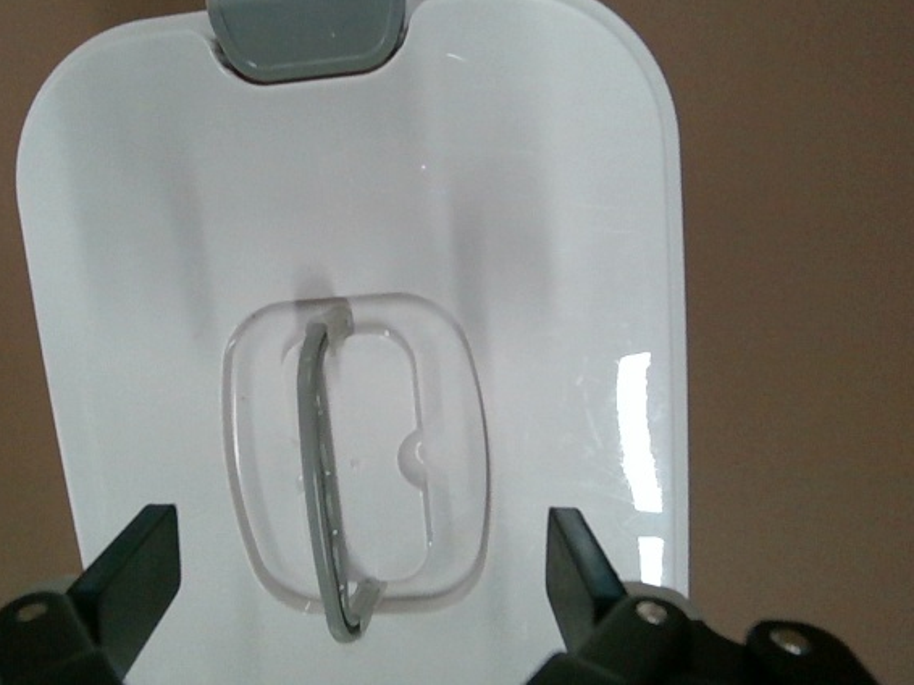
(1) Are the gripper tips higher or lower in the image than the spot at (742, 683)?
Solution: higher
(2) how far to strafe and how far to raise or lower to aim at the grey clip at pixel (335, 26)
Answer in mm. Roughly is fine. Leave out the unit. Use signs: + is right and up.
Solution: -11, +147
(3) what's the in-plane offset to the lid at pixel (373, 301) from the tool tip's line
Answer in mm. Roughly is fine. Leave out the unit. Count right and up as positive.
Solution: +0, +58
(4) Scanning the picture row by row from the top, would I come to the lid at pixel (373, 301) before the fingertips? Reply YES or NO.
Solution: YES
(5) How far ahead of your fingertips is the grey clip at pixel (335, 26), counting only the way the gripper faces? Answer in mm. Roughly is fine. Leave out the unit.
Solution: 48
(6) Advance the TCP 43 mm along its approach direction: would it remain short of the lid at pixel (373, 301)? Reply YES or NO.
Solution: YES
